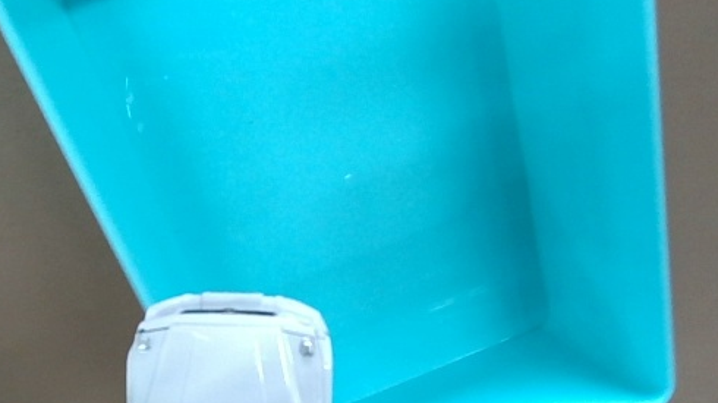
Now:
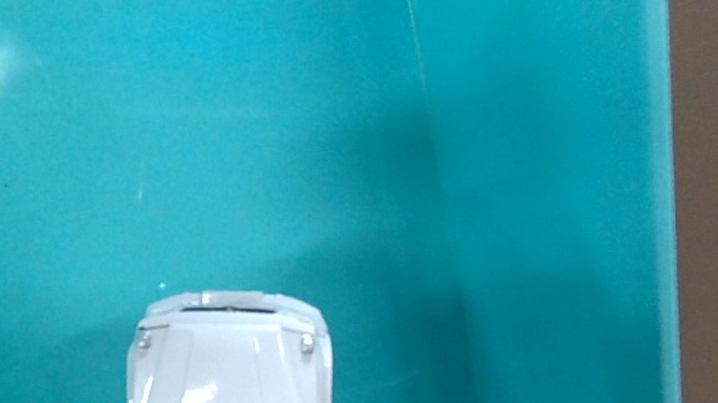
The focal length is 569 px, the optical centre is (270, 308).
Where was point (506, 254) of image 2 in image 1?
[561, 132]
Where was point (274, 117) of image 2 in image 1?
[410, 60]
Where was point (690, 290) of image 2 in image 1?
[675, 149]
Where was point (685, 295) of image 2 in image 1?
[671, 152]
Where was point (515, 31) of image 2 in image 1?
out of view
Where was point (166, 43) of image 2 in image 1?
[344, 19]
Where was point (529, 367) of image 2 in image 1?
[578, 200]
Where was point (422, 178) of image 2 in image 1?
[501, 90]
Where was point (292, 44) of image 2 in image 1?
[420, 12]
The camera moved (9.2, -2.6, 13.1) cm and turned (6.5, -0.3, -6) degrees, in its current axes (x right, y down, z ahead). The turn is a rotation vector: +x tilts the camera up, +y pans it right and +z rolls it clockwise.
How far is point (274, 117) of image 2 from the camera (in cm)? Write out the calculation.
Same point in image 1: (410, 60)
Lens distortion: small
Corrected for the turn = (410, 60) rotated by (-6.5, 0.3, 6) degrees = (428, 148)
Parallax in x = 428 - 274 = 154 px
Pixels from centre = 428 - 270 = 158 px
Depth = (focal length × move right - pixels from centre × move ahead) / parallax = (569 × 9.2 - 158 × 13.1) / 154 = (5234.8 - 2069.8) / 154 = 3165 / 154 = 20.6 cm
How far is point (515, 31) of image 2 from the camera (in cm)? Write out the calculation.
Same point in image 1: out of view, so can't triangulate
Depth ≈ 15.0 cm
